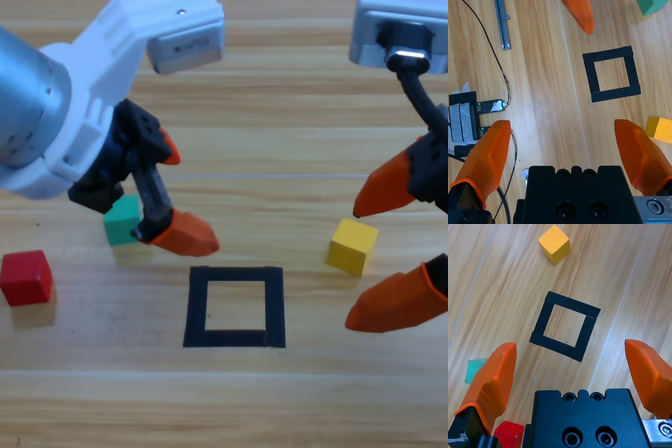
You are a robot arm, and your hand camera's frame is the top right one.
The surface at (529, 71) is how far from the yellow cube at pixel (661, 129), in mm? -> Around 276 mm, point to point.
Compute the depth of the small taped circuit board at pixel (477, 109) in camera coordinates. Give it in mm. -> 357 mm or so.
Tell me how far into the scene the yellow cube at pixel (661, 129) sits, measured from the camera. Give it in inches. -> 13.2 in.
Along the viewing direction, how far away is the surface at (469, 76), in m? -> Maybe 0.369 m.
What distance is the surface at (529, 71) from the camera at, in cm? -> Close to 37.3 cm.
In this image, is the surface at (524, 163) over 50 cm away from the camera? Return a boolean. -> false
